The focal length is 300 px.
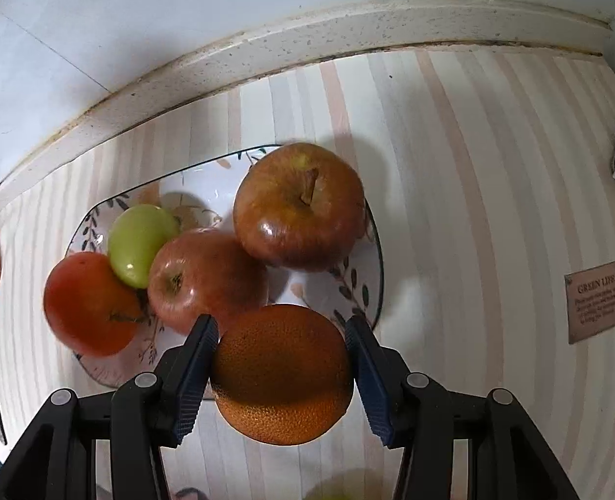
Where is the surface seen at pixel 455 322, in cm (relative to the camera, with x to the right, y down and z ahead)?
(9.3, 4.5, 16.8)

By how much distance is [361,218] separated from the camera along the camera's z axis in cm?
14.5

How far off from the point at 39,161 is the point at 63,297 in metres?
0.263

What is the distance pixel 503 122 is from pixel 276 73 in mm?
192

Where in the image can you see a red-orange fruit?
(92, 304)

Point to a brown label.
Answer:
[596,301]

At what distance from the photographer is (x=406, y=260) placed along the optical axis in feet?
0.598

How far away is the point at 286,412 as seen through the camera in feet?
0.277

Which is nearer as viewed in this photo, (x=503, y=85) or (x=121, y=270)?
(x=121, y=270)

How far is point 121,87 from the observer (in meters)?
0.219

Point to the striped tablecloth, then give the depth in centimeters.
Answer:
(454,206), 18.0 centimeters

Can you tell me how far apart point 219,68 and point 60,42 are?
148 millimetres

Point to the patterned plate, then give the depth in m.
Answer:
[373,255], 0.160 m

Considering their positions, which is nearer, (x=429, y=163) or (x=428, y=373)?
(x=428, y=373)

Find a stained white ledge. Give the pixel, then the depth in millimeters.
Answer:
[234, 54], 204 millimeters

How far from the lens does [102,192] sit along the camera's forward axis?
257 millimetres

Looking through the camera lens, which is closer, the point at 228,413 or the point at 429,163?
the point at 228,413

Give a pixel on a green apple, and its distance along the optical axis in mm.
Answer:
(139, 242), 161 mm

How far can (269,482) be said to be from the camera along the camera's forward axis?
0.172m

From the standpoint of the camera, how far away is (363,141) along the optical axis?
20.2 cm

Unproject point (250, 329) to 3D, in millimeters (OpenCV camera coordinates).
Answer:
(-19, 26, 96)

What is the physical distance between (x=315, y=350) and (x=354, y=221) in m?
0.069

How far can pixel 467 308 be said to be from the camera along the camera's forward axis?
0.168 meters
